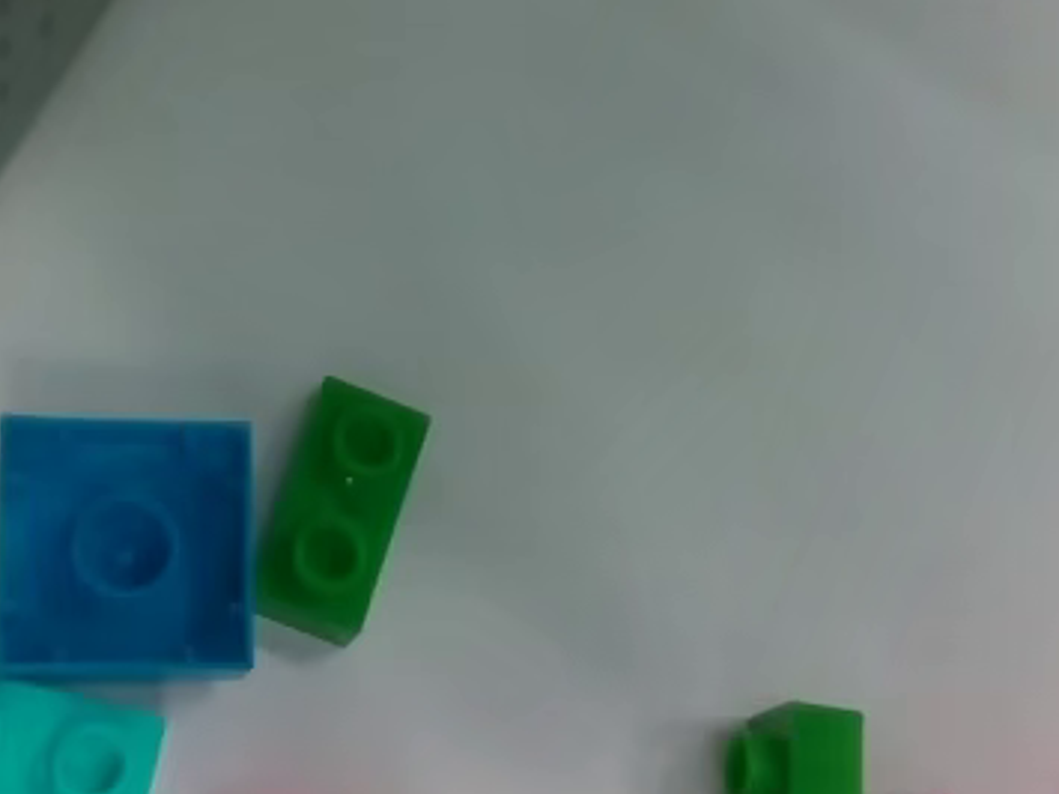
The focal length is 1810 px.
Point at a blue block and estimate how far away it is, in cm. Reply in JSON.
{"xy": [123, 544], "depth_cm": 22.4}
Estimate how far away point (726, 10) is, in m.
0.279
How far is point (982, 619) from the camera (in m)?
0.252
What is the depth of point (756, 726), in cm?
23.6
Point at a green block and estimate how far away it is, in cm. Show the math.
Location: (344, 499)
Endpoints: (295, 632), (375, 391)
Size in the image = √((375 - 295)² + (632 - 391)²) = 254 px
Actual size ≈ 3.3 cm
Distance from the camera = focal length · actual size / size in the image = 1810 · 3.3 / 254 = 23.5 cm
